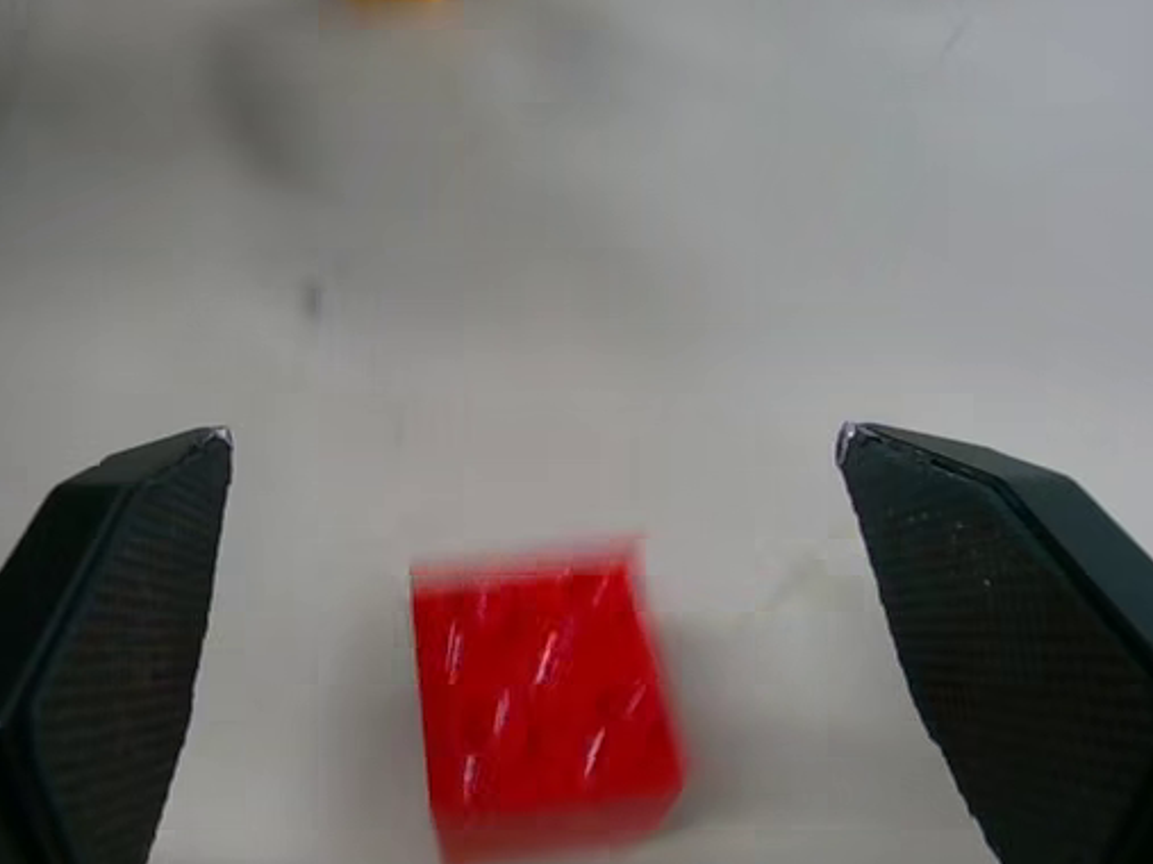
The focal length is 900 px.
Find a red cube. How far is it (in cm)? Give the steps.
Pixel: (546, 694)
Edge pixels: (423, 720), (664, 690)
Span in pixels = √((664 − 423)² + (720 − 690)²) = 243 px
Physical span ≈ 2.9 cm
Depth = focal length × physical span ÷ span in pixels = 900 × 2.9 ÷ 243 = 10.7 cm
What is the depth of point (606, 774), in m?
0.103
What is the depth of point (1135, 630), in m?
0.061
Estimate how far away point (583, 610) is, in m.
0.113
